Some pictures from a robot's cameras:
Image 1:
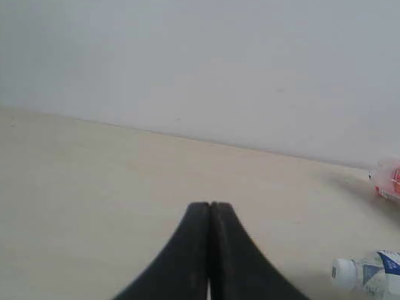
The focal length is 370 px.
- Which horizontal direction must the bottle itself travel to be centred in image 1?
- left
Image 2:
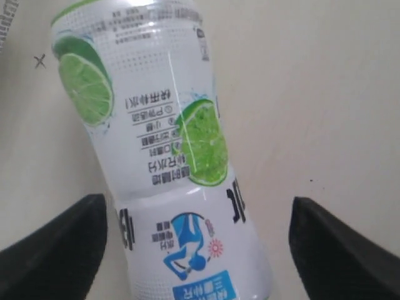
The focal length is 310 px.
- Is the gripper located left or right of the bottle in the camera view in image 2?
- right
